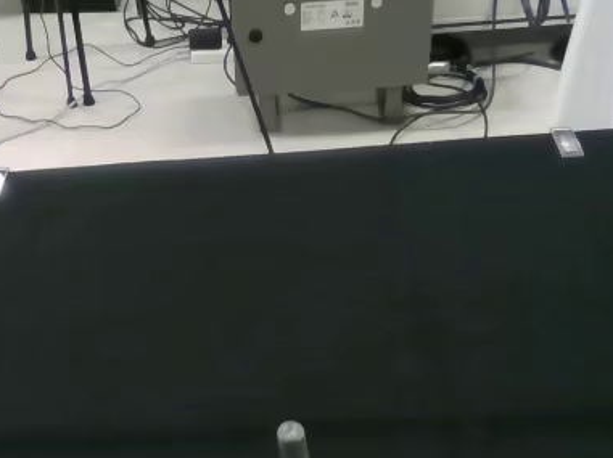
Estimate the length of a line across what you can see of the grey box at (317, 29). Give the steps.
Real span ~ 43.2 cm
Endpoints: (234, 29), (430, 29)
Span in pixels = 430 - 234 = 196 px
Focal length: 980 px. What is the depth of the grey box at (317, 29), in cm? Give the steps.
Depth = focal length * real span / span in pixels = 980 * 43.2 / 196 = 216.0 cm
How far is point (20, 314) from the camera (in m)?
0.73
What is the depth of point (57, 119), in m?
2.53
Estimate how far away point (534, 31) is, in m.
2.47
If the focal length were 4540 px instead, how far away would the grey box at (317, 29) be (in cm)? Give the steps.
Depth = focal length * real span / span in pixels = 4540 * 43.2 / 196 = 1000.7 cm
